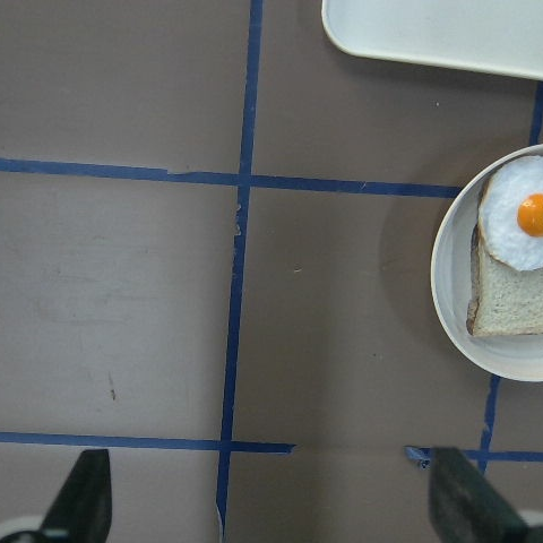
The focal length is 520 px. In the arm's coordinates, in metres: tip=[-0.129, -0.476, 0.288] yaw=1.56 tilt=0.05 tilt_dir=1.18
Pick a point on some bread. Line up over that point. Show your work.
Bread: pixel (514, 302)
Where the gripper would land: (227, 296)
Offset right in the image ≈ 0.241 m
Offset up in the image ≈ -0.007 m
Image right, in the arm's axes = (cos(yaw), sin(yaw)) = (cos(1.56), sin(1.56)) = (0.011, 1.000)
Image up, in the arm's axes = (-sin(yaw), cos(yaw)) = (-1.000, 0.011)
Move = offset right × image right + offset up × image up = 0.241 × (0.011, 1.000) + (-0.007) × (-1.000, 0.011) = (0.010, 0.241) m
New position = tip + move = (-0.129, -0.476) + (0.010, 0.241) = (-0.119, -0.235) m
Length of the move = √(0.010² + 0.241²) = 0.241 m
Lined up before the move (within 0.02 m)? 0.241 ≥ 0.02, so no
